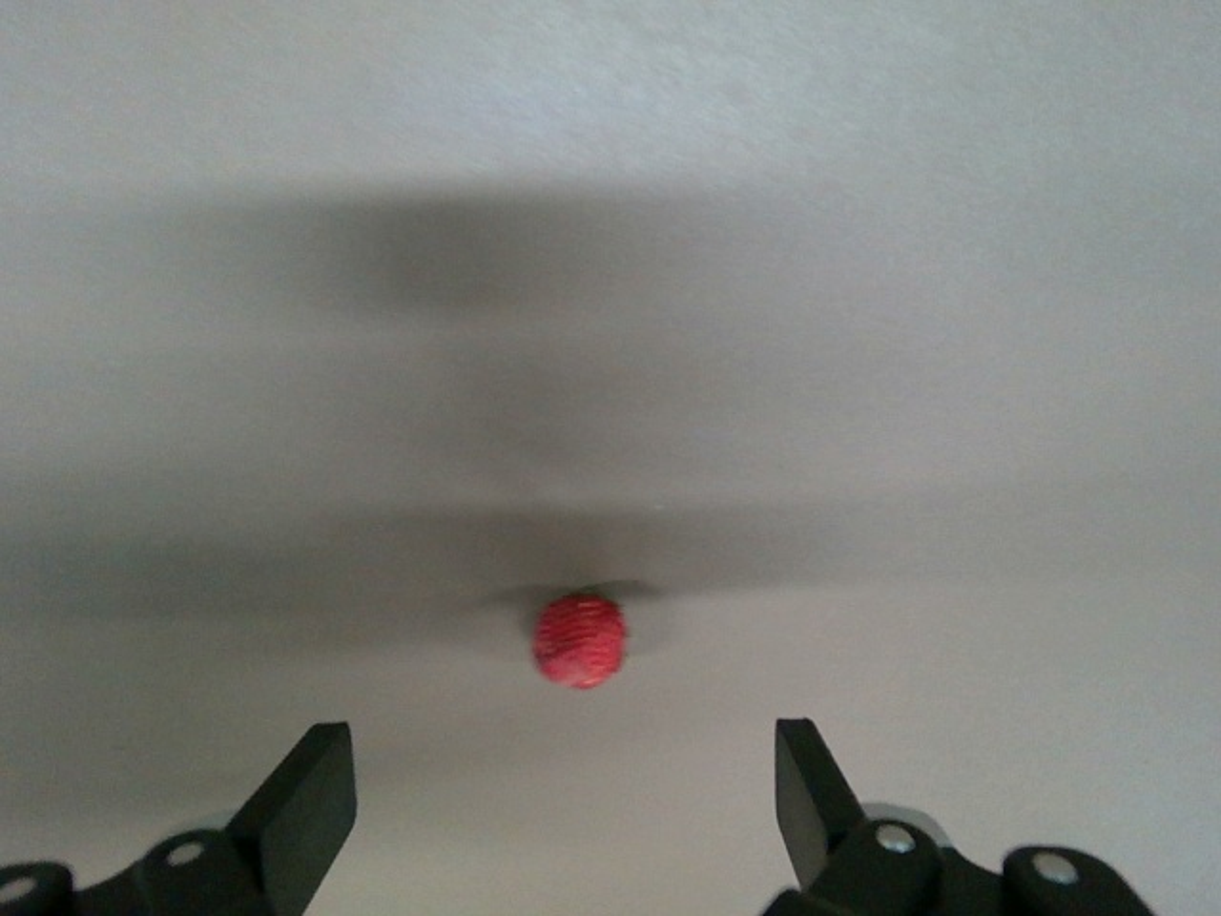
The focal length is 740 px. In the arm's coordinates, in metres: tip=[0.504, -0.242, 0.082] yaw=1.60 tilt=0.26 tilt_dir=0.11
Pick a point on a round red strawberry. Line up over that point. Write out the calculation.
Round red strawberry: at (579, 640)
Spot straight below the gripper: (573, 546)
Gap right in the picture: about 0.001 m
Gap up in the picture: about -0.019 m
Picture right, in the arm's axes = (cos(yaw), sin(yaw)) = (cos(1.60), sin(1.60)) = (-0.029, 1.000)
Picture up, in the arm's axes = (-sin(yaw), cos(yaw)) = (-1.000, -0.029)
Move = gap right * picture right + gap up * picture up = 0.001 * (-0.029, 1.000) + (-0.019) * (-1.000, -0.029) = (0.019, 0.002) m
Goal = tip + move = (0.504, -0.242) + (0.019, 0.002) = (0.523, -0.240) m
Length of the move = sqrt(0.019^2 + 0.002^2) = 0.019 m
Lined up already (within 0.02 m)? 0.019 < 0.02, so yes
